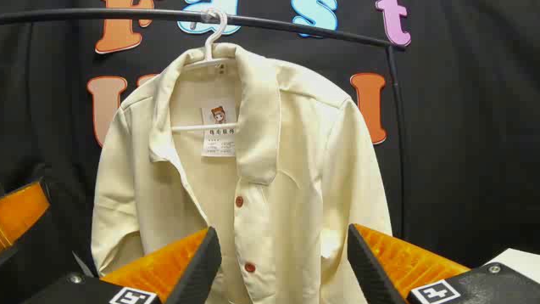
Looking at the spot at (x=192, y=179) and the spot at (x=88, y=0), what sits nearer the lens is the spot at (x=192, y=179).
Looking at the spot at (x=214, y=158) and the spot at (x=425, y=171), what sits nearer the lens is the spot at (x=214, y=158).
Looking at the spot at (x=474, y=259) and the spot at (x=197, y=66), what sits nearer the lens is the spot at (x=197, y=66).
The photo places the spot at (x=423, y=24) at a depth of 41.3 in.
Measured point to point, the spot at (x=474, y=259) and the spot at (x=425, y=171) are 29.1 in apart.
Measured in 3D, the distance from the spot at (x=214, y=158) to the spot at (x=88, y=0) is 40.6 in.
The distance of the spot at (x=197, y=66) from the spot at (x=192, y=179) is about 7.4 in.
